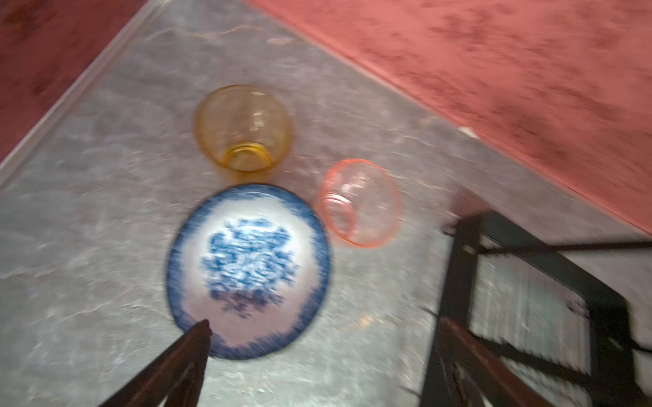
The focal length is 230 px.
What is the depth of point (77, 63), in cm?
29.4
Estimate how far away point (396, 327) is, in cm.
29.4
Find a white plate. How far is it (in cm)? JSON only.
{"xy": [250, 260], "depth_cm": 20.9}
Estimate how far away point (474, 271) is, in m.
0.27
